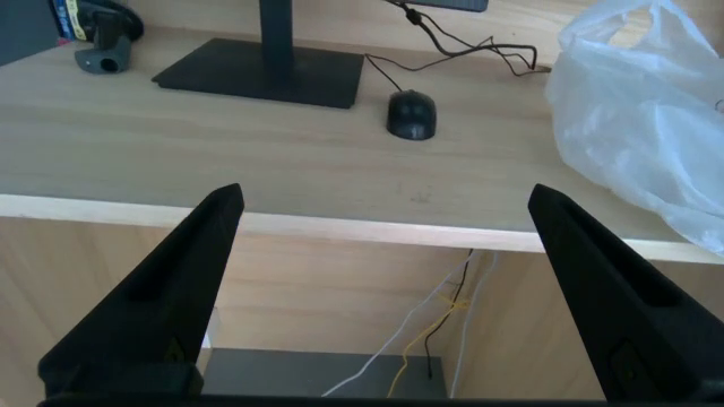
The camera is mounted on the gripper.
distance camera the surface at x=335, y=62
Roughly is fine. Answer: 498 millimeters.
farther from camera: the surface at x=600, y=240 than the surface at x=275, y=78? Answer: No.
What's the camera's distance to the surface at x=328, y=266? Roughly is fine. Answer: 906 millimeters.
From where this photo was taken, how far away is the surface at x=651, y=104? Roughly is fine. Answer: 261 millimeters.
